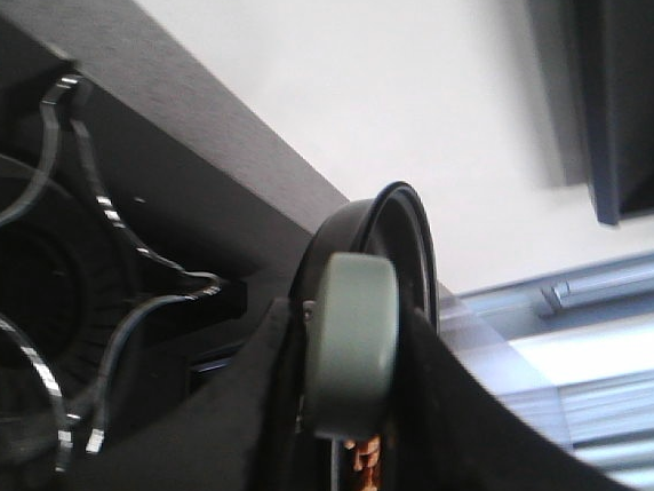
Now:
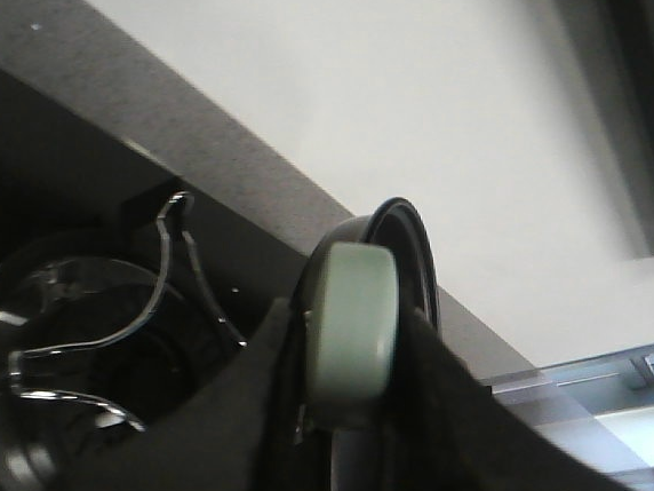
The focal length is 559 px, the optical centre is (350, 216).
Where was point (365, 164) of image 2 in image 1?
[290, 77]
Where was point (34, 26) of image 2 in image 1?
out of view
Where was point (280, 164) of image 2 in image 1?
[198, 71]
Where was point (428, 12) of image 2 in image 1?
out of view
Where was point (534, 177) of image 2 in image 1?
[461, 100]
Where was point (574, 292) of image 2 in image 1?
[493, 220]
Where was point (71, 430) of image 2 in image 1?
out of view
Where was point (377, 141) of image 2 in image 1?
[304, 51]
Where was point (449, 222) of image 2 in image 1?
[377, 145]
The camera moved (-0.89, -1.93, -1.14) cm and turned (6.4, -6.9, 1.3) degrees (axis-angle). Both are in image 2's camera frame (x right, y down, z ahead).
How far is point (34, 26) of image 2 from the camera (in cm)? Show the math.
In image 1: out of view, so can't triangulate
Depth by eye: about 35.0 cm
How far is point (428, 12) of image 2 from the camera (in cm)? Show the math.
In image 1: out of view, so can't triangulate
Depth by eye: about 41.5 cm
